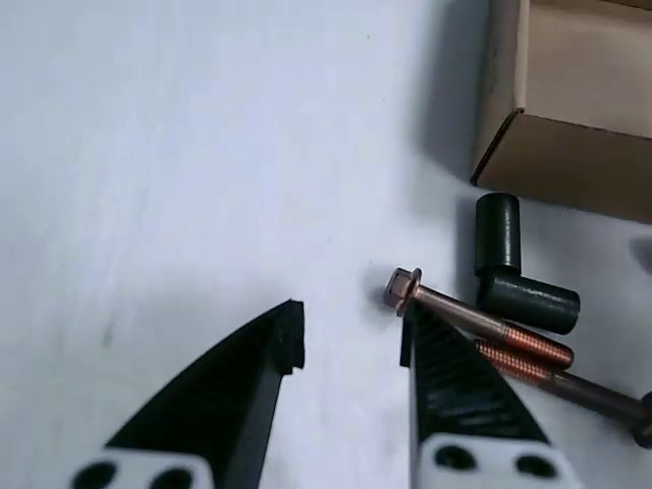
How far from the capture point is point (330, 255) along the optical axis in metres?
0.199

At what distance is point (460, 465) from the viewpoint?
0.074 m

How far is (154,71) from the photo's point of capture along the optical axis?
24.2 cm

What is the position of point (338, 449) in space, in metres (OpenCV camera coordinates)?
(0.005, 0.073, 0.165)

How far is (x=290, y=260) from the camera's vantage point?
7.76 inches

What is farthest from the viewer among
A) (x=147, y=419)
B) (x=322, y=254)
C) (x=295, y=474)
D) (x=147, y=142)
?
(x=147, y=142)

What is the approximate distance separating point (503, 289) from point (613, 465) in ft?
0.240

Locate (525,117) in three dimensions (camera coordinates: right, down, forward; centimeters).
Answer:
(7.4, -4.7, 17.3)

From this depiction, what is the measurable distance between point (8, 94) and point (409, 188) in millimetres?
206

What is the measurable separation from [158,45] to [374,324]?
0.190 m

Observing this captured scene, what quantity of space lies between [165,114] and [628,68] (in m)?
0.248

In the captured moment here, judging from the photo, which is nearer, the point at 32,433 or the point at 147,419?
the point at 147,419

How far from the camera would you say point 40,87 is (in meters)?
0.235

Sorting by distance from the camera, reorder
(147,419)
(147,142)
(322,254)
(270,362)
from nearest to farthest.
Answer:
(147,419) → (270,362) → (322,254) → (147,142)

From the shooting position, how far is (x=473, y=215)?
210 millimetres

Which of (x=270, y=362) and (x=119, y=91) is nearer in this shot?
(x=270, y=362)

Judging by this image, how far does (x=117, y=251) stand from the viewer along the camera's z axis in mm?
196

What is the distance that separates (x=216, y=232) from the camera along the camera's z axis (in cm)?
20.1

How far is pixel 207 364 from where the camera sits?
4.10 inches

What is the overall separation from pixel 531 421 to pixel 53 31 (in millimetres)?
293

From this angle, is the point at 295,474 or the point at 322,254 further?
the point at 322,254

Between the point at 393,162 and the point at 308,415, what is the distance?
0.121 metres

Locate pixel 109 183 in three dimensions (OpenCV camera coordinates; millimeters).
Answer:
(-99, -27, 211)
